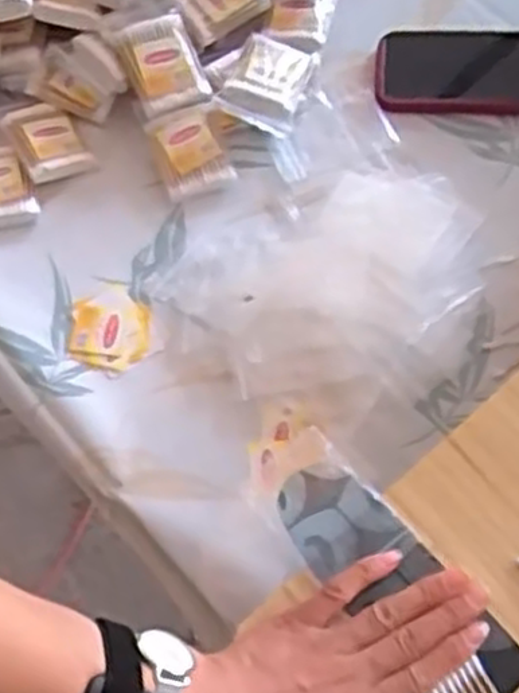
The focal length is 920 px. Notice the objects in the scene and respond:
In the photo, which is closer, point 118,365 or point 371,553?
point 371,553

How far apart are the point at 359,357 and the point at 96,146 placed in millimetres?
305

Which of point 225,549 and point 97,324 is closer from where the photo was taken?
point 225,549

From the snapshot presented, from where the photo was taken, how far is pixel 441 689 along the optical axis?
1.683ft

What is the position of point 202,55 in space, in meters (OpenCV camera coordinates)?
(-0.048, -0.244, 0.781)

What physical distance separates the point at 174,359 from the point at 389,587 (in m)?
0.242

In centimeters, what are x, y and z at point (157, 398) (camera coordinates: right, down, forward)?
(-7.5, 3.9, 67.5)

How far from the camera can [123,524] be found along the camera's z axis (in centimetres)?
65.7

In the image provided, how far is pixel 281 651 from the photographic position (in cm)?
49.6

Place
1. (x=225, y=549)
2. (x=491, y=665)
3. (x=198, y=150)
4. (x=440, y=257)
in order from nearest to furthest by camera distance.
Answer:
(x=491, y=665) < (x=225, y=549) < (x=440, y=257) < (x=198, y=150)

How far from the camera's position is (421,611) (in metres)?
0.521

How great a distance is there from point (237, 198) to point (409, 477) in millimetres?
293

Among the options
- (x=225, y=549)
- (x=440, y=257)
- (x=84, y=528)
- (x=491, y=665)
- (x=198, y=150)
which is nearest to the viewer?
(x=491, y=665)

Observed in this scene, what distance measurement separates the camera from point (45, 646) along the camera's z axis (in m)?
0.411

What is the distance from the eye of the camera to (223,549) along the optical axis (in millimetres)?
613

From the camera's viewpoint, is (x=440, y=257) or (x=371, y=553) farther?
(x=440, y=257)

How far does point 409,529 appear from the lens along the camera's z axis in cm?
55.7

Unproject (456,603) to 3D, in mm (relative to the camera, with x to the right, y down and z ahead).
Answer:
(114, 149, 524)

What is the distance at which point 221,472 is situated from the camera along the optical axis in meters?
0.641

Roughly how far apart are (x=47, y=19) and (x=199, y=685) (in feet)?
1.847

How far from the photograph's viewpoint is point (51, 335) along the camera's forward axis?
2.334ft

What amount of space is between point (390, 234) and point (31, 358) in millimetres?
286

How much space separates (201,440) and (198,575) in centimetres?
9.5
